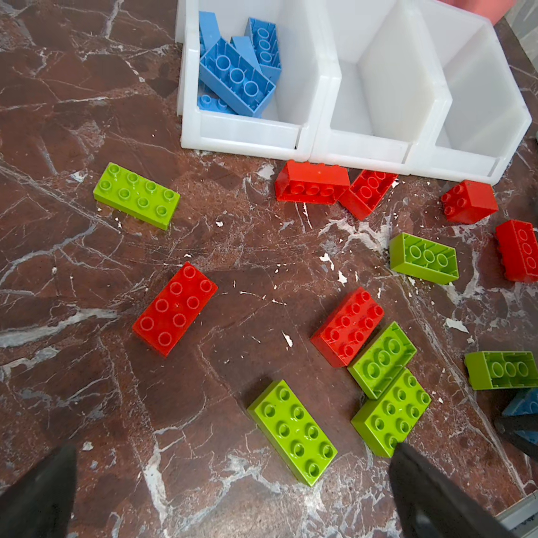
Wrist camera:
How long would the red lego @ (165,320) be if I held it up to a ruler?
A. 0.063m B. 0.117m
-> A
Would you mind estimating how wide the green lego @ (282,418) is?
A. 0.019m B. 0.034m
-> B
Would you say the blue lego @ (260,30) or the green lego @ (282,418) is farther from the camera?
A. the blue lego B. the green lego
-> A
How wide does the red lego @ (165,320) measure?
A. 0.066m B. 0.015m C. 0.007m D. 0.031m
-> D
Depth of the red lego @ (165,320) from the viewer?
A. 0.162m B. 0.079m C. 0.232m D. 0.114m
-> C
